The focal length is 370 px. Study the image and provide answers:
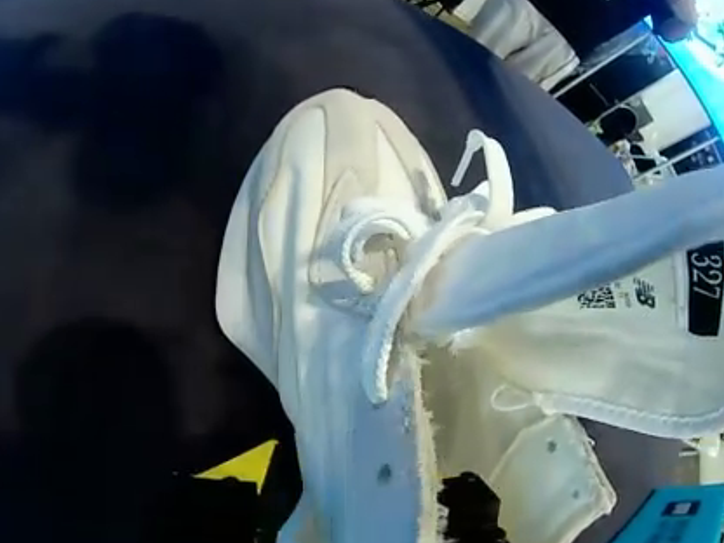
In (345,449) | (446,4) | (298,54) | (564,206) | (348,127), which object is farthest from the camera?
(446,4)

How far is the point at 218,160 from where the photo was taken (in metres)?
0.171

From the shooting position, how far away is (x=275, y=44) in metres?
0.223

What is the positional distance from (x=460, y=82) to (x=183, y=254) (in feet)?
1.053

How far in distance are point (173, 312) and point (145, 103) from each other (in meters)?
0.118

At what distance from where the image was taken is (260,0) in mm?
236

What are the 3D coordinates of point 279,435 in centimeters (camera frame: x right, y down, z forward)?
(-3.4, 7.0, 14.3)

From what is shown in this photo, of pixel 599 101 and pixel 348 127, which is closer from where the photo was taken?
pixel 348 127

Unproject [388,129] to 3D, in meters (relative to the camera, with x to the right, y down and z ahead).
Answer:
(0.012, -0.058, 0.142)

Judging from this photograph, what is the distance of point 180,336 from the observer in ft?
0.446

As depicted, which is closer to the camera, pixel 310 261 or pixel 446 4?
pixel 310 261

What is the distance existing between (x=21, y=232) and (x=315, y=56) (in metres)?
0.222

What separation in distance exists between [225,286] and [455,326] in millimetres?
95

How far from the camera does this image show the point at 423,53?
0.322 meters

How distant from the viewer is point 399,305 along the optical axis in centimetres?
7.9

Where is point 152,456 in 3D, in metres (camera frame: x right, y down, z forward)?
(-0.081, 0.072, 0.113)

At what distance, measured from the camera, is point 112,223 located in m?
0.134

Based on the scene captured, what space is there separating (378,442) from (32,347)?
13.8 centimetres

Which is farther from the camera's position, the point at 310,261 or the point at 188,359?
the point at 188,359

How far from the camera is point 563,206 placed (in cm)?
36.3

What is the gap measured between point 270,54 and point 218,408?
0.222m

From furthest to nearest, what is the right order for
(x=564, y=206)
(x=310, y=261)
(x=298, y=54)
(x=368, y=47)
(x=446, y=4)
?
(x=446, y=4)
(x=564, y=206)
(x=368, y=47)
(x=298, y=54)
(x=310, y=261)

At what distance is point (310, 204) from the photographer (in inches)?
4.48
